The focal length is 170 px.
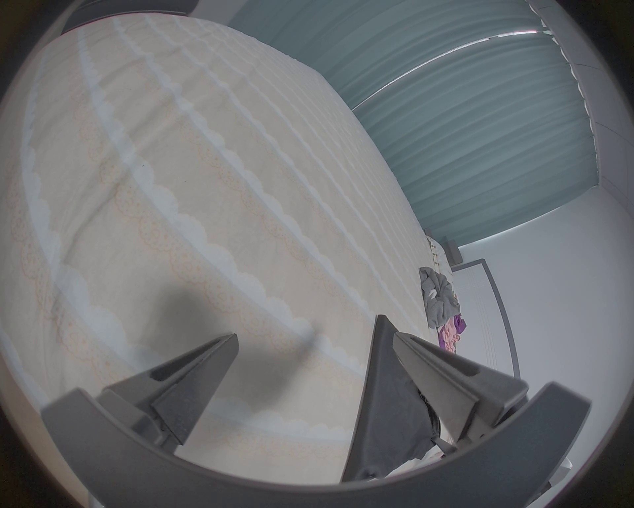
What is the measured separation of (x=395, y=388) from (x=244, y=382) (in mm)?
231

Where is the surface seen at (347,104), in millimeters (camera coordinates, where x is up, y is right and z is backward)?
(1189, 252, -1075)

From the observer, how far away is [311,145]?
266 mm

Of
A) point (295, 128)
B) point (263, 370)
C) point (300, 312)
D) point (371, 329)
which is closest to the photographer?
point (263, 370)

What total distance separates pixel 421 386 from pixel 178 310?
13.5cm

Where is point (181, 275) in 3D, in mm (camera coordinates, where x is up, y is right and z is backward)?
(-12, -81, -87)

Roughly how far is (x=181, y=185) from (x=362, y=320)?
0.237 metres

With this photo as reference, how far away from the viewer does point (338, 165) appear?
1.045 feet

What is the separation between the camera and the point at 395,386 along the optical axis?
20.4 cm

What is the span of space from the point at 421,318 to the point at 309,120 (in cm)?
59.3

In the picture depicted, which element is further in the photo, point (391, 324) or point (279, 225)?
point (391, 324)

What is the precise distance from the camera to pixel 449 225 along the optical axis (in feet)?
4.825

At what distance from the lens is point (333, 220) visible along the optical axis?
0.235 metres

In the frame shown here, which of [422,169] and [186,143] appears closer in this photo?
[186,143]

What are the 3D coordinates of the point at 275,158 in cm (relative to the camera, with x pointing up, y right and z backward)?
(11.2, -4.8, -18.4)

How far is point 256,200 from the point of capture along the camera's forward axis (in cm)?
14.8

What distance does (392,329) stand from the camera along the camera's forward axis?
0.783ft

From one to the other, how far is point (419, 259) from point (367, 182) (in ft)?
1.450

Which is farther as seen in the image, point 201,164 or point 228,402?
point 201,164

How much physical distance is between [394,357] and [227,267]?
260mm

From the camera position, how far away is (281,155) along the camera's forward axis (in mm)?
194

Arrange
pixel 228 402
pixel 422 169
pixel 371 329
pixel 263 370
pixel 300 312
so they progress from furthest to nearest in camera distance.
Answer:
pixel 422 169, pixel 371 329, pixel 300 312, pixel 263 370, pixel 228 402

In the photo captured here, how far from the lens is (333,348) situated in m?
0.160
